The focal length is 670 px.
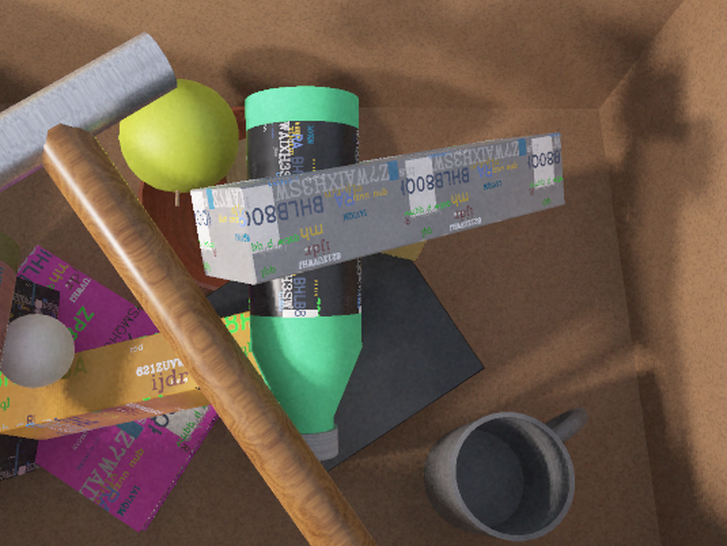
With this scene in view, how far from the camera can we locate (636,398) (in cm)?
50.1

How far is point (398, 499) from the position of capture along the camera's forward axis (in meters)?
0.462

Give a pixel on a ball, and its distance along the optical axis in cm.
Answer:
[37, 351], 33.5 cm

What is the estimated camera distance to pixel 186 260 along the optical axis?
486mm

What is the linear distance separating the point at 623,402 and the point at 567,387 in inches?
1.60

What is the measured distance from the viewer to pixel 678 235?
45.6cm

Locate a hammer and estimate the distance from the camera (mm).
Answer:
[162,289], 276 mm

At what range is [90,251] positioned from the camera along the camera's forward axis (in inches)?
19.56

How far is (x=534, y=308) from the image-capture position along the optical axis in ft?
1.691

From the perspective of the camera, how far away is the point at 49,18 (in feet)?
1.437

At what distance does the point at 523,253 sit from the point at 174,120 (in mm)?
280

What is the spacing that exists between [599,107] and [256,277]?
1.374 feet

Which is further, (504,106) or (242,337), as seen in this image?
(504,106)

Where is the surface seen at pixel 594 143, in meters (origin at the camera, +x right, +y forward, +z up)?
(0.185, 0.565, 0.105)

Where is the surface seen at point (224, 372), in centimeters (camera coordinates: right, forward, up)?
(-5.9, 28.3, -4.3)

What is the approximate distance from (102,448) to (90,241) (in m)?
0.159

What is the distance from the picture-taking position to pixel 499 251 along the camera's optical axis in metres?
0.527
